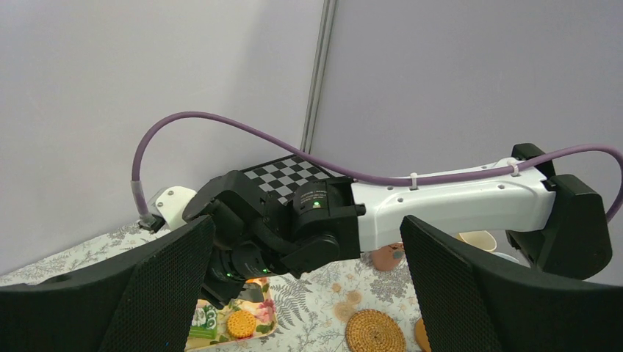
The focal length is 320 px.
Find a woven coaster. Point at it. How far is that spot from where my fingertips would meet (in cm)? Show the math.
Where the fingertips would meet: at (308, 219), depth ≈ 14.9 cm
Woven coaster: at (375, 335), depth ≈ 55.7 cm
Forward = object depth − fingertip depth = 55.7 − 14.9 = 40.8 cm
Right of the fingertips ≈ 11.2 cm
Down from the fingertips ≈ 25.8 cm
Total distance = √(forward² + right² + down²) = √(40.8² + 11.2² + 25.8²) = 49.6 cm
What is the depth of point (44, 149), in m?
0.507
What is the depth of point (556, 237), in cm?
29.0
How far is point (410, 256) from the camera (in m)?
0.136
